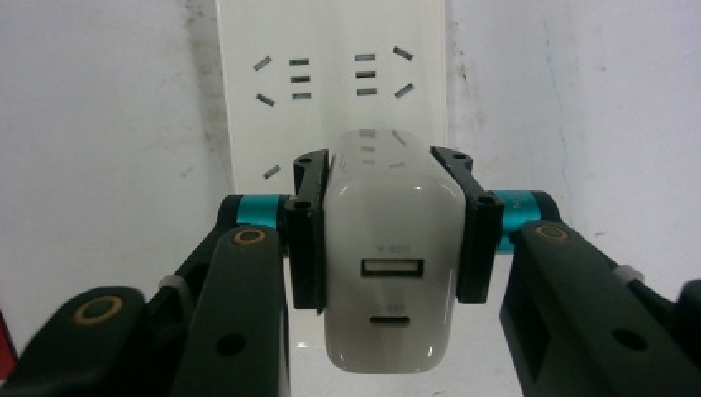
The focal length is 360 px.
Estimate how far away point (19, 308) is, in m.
0.194
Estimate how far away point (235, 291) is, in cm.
6.1
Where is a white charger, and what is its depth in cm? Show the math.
Pixel: (395, 197)
Edges: (326, 251), (458, 251)
Apparent size = 458 - 326 = 132 px
Physical size ≈ 3.1 cm
Distance = focal length * physical size / apparent size = 360 * 3.1 / 132 = 8.5 cm
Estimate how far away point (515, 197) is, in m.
0.092
